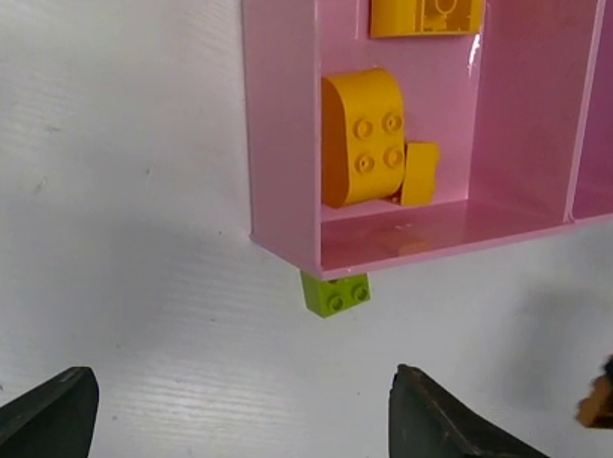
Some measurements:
If the image is rotated 180 degrees, which side of the brown lego located at [600, 413] does the lime green lego located at [327, 297] end up on: left or right?
Right.
Taking the top-left corner as the origin, which would have the maximum y pixel coordinate, the lime green lego located at [327, 297] or the brown lego located at [600, 413]?
The brown lego.
If a gradient fades the image to black at its bottom edge, which of the lime green lego located at [327, 297] or the brown lego located at [600, 413] would be dimmed more?
The brown lego.
In a left-to-right scan of the image, is the brown lego located at [600, 413] met after or before the midpoint?
After.
